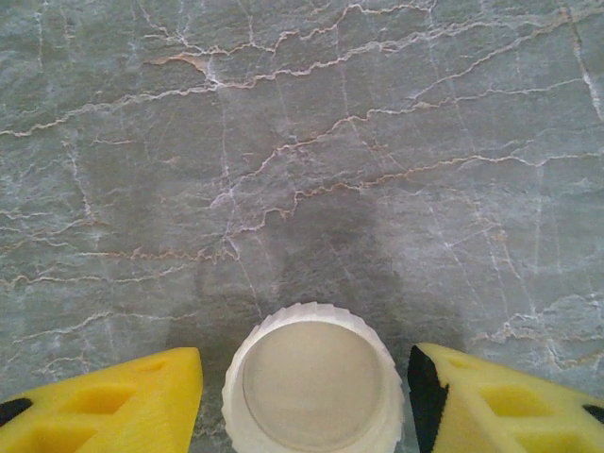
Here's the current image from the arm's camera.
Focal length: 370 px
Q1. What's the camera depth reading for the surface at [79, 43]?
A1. 10.4 cm

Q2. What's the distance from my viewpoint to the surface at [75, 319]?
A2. 10.3 cm

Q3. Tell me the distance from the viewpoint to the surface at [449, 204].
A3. 9.8 cm

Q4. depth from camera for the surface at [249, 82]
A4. 10.1 cm

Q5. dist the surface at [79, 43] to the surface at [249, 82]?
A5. 5.0 cm

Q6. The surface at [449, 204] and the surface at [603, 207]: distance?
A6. 3.9 cm

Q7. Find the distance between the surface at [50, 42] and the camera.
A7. 10.5 cm

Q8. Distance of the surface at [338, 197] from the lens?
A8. 9.9 cm

